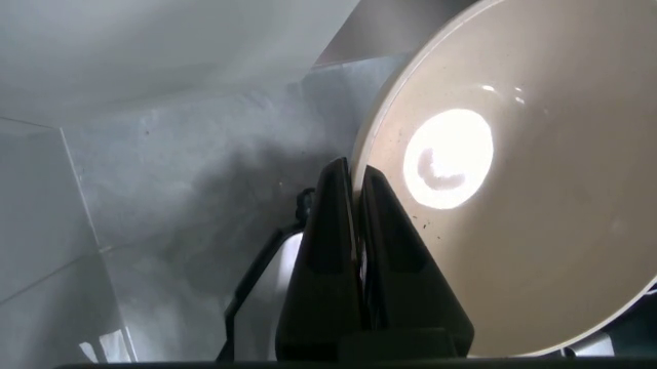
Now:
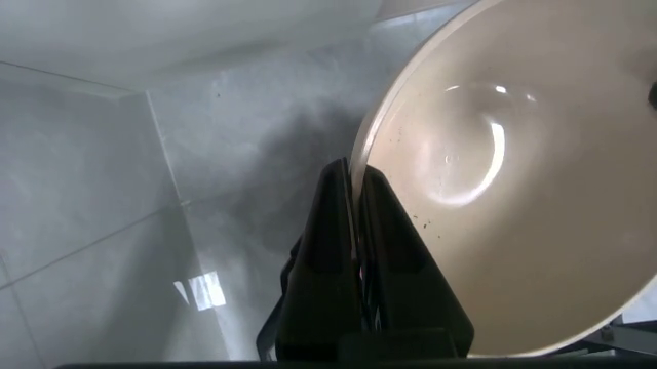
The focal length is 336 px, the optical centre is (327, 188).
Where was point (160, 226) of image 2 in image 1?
[76, 277]
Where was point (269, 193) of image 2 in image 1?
[204, 233]
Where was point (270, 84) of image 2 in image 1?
[205, 122]
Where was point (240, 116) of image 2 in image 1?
[172, 154]
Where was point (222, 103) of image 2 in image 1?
[151, 140]
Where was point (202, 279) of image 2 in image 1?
[124, 334]
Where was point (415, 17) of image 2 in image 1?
[341, 67]
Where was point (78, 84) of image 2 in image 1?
out of view
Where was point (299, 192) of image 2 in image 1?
[235, 230]
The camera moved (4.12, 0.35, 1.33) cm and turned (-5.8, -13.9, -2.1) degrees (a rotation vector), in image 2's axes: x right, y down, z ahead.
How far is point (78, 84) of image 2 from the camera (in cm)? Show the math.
In image 1: out of view, so can't triangulate
Estimated depth ≈ 44.1 cm
